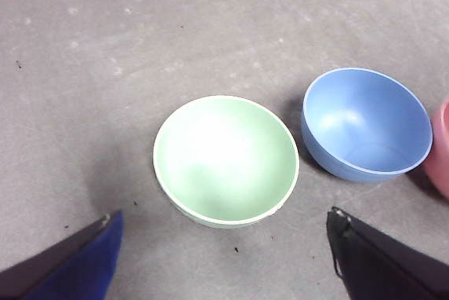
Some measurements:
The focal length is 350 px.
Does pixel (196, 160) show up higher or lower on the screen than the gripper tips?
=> Higher.
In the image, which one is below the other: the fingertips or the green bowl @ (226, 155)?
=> The fingertips.
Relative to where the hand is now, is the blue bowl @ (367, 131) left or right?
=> right
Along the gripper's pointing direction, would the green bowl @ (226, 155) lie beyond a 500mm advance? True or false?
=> False.
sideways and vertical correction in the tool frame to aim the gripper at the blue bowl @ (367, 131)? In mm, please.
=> right: 185 / down: 72
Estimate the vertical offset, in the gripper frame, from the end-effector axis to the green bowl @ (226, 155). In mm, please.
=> down: 89
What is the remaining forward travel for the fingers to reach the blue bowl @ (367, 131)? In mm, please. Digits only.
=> 331
